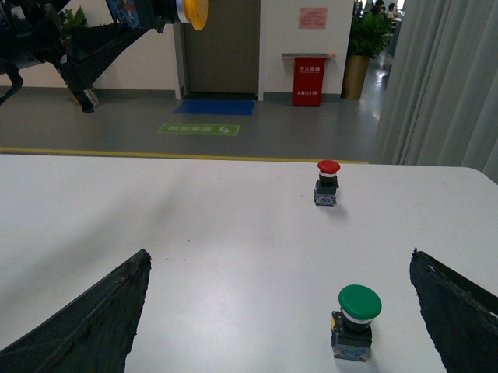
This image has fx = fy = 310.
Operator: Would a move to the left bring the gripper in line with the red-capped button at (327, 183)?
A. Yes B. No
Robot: B. No
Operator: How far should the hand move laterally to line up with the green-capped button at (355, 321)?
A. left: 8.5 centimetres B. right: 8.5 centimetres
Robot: B. right: 8.5 centimetres
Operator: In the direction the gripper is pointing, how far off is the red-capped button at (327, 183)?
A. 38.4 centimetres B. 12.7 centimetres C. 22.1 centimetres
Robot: A. 38.4 centimetres
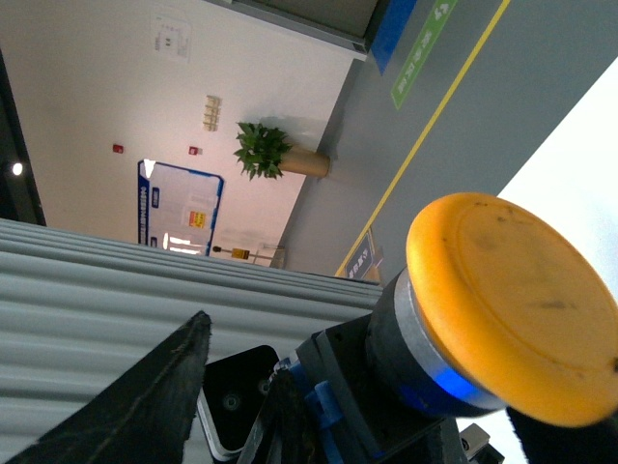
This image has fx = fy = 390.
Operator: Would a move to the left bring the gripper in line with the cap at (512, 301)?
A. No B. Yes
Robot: A. No
